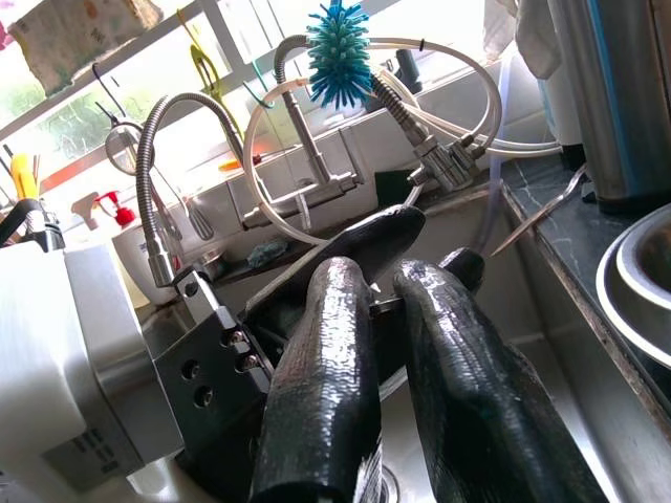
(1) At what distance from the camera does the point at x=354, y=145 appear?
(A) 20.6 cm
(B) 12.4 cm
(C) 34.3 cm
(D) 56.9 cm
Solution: (D)
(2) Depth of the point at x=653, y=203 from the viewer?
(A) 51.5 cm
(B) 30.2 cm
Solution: (B)
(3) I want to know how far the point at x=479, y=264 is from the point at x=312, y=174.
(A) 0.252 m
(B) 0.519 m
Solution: (B)
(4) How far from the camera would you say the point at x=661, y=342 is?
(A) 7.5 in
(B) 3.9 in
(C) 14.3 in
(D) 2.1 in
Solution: (A)
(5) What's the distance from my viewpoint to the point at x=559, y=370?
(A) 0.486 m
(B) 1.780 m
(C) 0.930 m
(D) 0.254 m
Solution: (A)
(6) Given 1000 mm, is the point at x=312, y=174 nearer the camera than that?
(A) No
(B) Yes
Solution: (B)
